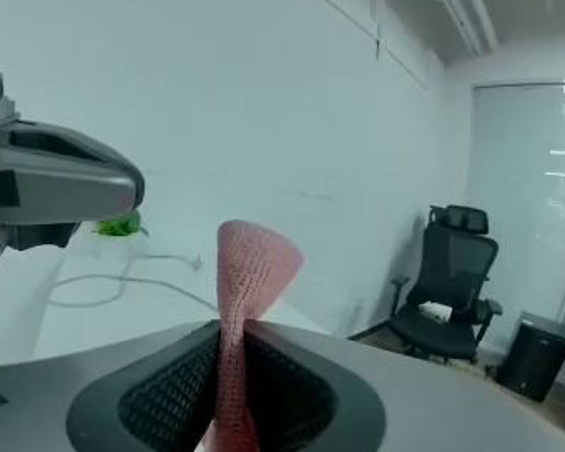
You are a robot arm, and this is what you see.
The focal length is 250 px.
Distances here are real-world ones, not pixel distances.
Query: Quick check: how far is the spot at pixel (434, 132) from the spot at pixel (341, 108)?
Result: 146.9 cm
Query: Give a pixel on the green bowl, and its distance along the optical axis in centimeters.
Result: not in this picture
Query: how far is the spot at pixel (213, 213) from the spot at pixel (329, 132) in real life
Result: 77.9 cm
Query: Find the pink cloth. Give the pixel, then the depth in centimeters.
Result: (256, 256), 12.1 cm
